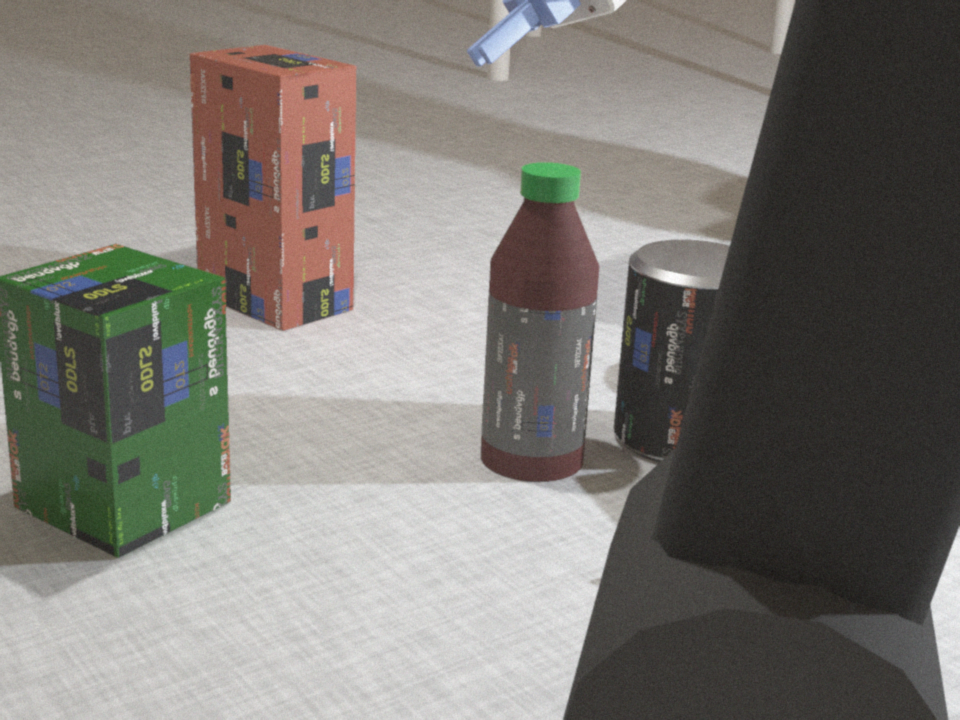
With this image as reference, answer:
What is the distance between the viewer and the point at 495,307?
70.2 cm

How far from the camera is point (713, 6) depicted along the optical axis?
2544mm

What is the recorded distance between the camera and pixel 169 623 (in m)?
0.587

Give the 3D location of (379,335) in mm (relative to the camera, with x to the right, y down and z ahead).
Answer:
(-67, -16, 912)

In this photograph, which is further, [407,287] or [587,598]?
[407,287]

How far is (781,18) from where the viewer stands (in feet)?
6.722

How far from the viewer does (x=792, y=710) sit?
34.0cm

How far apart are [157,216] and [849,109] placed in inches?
35.74

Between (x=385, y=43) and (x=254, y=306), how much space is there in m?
1.151

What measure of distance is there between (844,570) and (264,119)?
1.995 feet

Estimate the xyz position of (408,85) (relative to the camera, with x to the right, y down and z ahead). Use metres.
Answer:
(-0.090, -0.345, 1.710)

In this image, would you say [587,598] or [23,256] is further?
[23,256]

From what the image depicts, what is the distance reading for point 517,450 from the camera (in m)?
0.719

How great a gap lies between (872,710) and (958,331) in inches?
3.77

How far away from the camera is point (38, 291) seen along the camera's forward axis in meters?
0.612

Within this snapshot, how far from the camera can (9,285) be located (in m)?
0.621

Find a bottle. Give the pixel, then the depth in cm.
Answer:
[540,333], 69.2 cm

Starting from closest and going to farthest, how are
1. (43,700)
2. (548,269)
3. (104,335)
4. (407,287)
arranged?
1. (43,700)
2. (104,335)
3. (548,269)
4. (407,287)
